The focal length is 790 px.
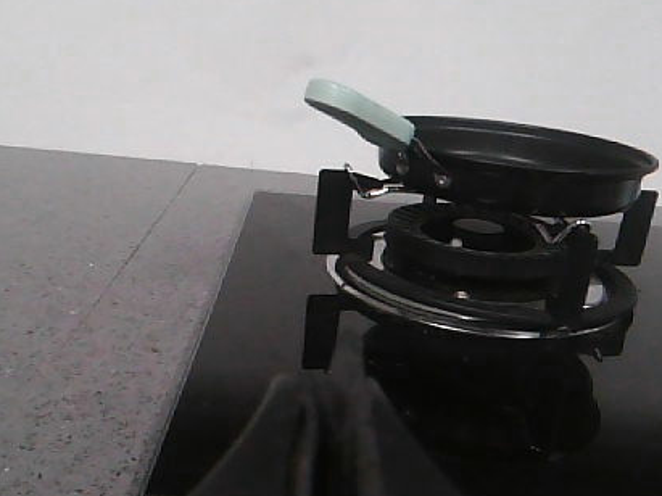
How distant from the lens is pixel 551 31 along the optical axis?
70.5 centimetres

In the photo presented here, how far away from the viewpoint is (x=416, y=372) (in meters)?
0.361

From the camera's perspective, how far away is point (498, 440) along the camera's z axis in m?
0.312

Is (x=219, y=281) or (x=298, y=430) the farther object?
(x=219, y=281)

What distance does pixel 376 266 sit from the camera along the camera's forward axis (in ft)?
1.509

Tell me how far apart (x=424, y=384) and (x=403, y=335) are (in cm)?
4.9

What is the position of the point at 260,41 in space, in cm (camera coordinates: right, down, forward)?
(-6.3, -18.5, 70.8)

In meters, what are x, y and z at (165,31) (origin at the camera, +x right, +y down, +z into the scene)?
(-0.147, -0.192, 0.705)

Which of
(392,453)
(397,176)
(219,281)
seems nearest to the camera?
(392,453)

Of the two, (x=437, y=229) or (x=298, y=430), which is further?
(x=437, y=229)

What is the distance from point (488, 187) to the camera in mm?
397

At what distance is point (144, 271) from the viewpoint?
1.527 ft

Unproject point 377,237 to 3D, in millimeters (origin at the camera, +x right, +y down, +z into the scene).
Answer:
(28, -6, 480)

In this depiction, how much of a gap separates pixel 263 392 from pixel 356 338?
0.073m

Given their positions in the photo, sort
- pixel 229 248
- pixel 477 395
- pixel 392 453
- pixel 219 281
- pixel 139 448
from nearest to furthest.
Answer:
1. pixel 392 453
2. pixel 139 448
3. pixel 477 395
4. pixel 219 281
5. pixel 229 248

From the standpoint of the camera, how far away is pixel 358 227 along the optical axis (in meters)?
0.488

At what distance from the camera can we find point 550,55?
0.712 metres

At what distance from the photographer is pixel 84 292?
1.405 feet

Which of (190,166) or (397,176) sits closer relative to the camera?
(397,176)

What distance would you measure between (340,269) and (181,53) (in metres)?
0.346

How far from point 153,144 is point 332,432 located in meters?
0.661

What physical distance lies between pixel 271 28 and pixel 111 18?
140 millimetres

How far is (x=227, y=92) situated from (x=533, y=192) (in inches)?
15.68
